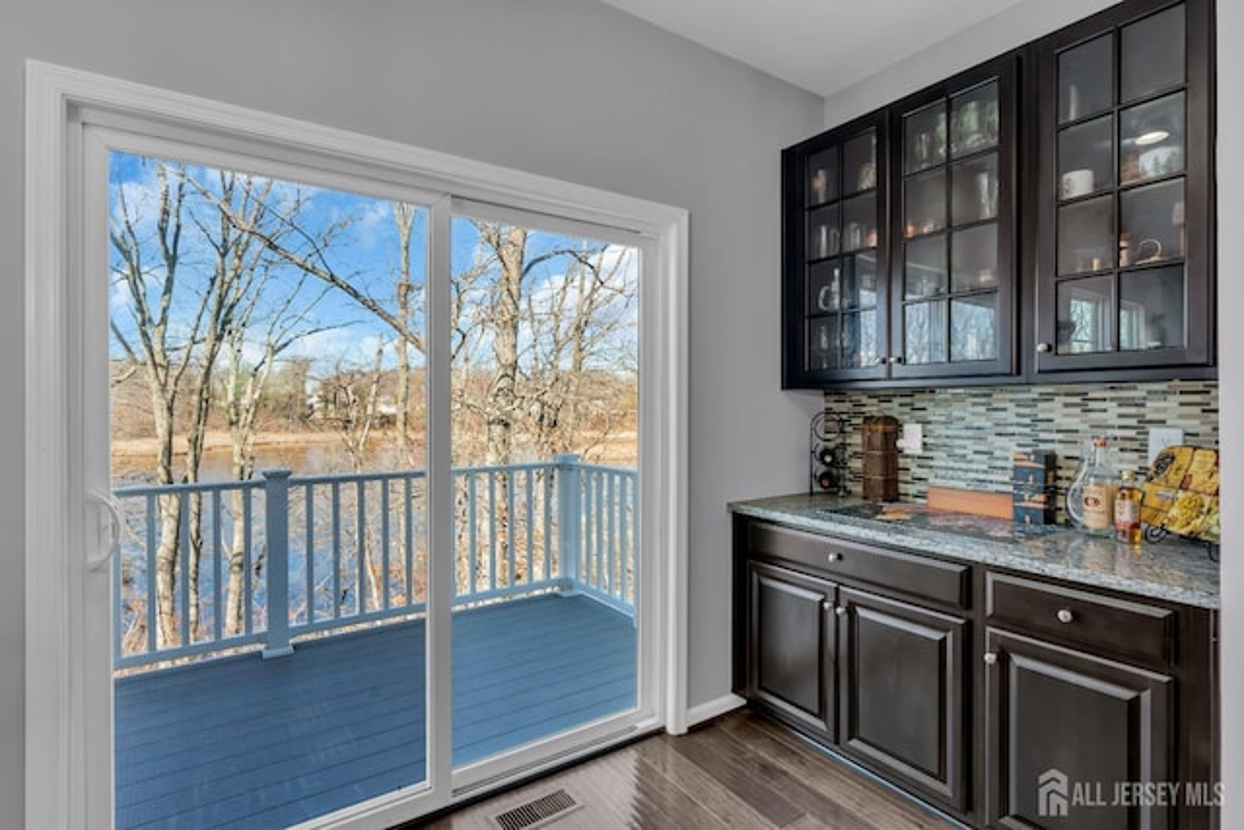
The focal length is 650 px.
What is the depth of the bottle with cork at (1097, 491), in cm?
209.4
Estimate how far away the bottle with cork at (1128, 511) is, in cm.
195.6
